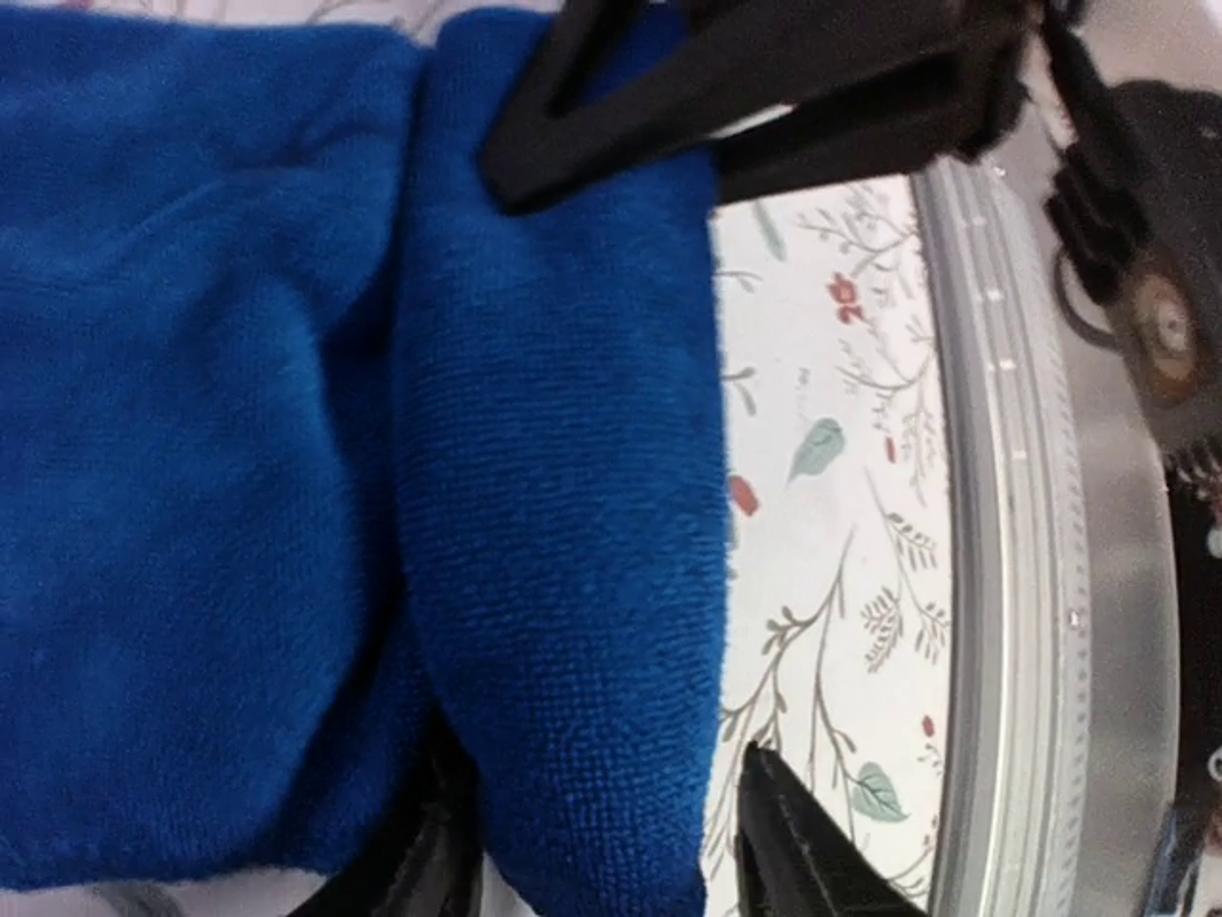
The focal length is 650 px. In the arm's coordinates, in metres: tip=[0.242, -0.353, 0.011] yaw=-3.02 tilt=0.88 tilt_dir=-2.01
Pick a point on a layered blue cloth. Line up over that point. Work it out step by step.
Layered blue cloth: at (363, 440)
Where the gripper would land: (607, 778)
Error right in the picture ~ -0.038 m
Error up in the picture ~ 0.050 m
Picture right, in the arm's axes = (cos(yaw), sin(yaw)) = (cos(-3.02), sin(-3.02)) = (-0.993, -0.121)
Picture up, in the arm's axes = (-sin(yaw), cos(yaw)) = (0.121, -0.993)
Move = error right * picture right + error up * picture up = -0.038 * (-0.993, -0.121) + 0.050 * (0.121, -0.993) = (0.044, -0.045) m
Goal = tip + move = (0.242, -0.353) + (0.044, -0.045) = (0.286, -0.398) m
Distance to move = sqrt(0.044**2 + (-0.045)**2) = 0.063 m
Lined up before the move (within 0.02 m)? 0.063 >= 0.02, so no
